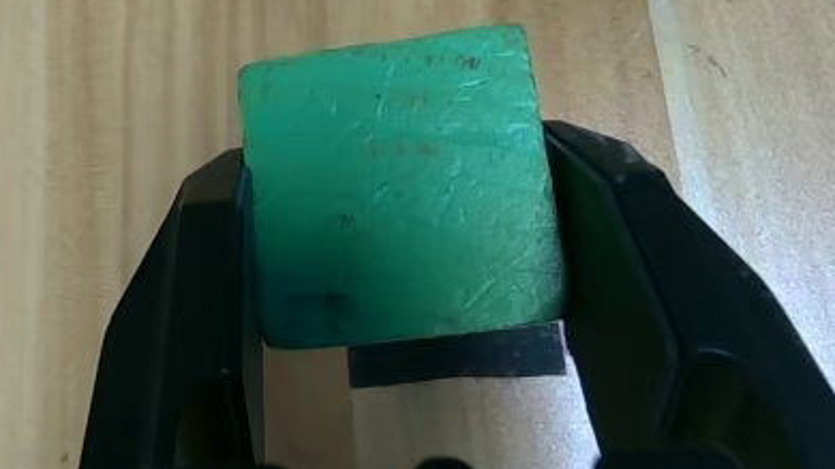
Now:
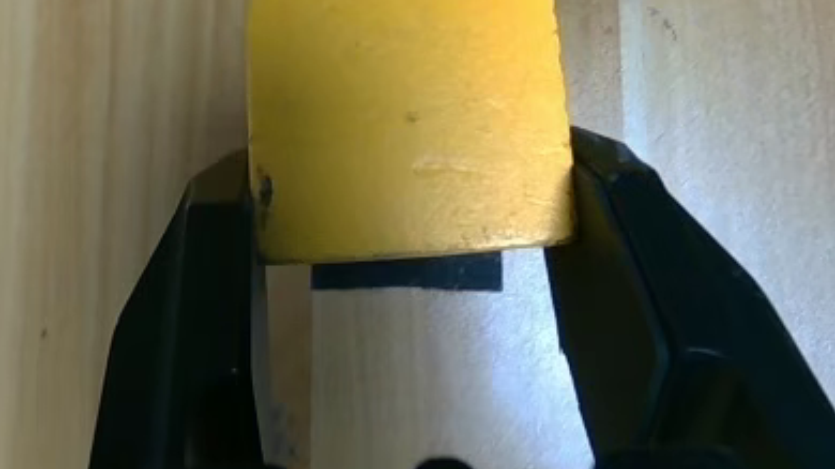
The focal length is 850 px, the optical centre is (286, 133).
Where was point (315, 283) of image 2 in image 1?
[354, 380]
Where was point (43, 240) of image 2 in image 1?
[61, 355]
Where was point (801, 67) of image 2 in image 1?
out of view
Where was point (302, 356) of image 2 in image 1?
[347, 465]
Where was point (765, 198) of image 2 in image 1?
out of view
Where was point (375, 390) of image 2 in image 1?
out of view
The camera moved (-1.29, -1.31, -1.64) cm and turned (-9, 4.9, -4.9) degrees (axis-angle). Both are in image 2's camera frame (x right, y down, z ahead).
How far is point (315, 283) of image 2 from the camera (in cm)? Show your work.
In image 1: (354, 380)
Lens distortion: small
Without the rotation = (354, 380) rotated by (9, -4.9, 4.9) degrees = (265, 242)
Disparity in x = 265 - 315 = -50 px
Pixels from centre = 265 - 286 = -21 px
Depth = (focal length * move right - pixels from centre * move ahead) / disparity = (850 * (-1.29) - (-21) * (-1.64)) / (-50) = (-1096.5 - 34.44) / (-50) = -1130.94 / (-50) = 22.6 cm
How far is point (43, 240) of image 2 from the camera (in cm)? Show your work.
In image 1: (61, 355)
Lens distortion: small
Without the rotation = (61, 355) rotated by (9, -4.9, 4.9) degrees = (-24, 198)
Disparity in x = -24 - 43 = -67 px
Pixels from centre = -24 - 286 = -310 px
Depth = (focal length * move right - pixels from centre * move ahead) / disparity = (850 * (-1.29) - (-310) * (-1.64)) / (-67) = (-1096.5 - 508.4) / (-67) = -1604.9 / (-67) = 24.0 cm
